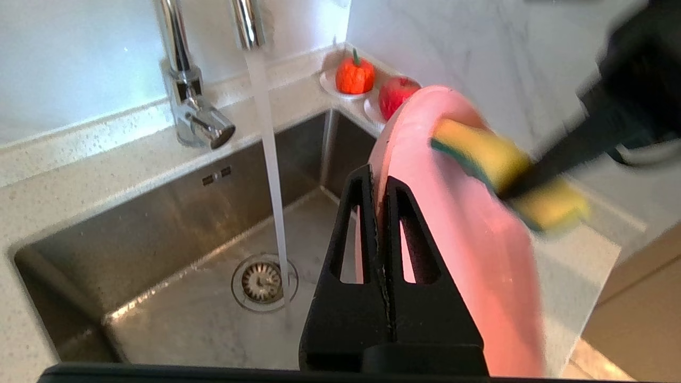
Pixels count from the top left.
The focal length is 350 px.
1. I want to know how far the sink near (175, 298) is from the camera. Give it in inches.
24 inches
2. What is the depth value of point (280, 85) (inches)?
26 inches
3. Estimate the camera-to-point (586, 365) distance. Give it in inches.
45 inches
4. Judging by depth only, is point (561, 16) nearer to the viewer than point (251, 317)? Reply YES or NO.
YES
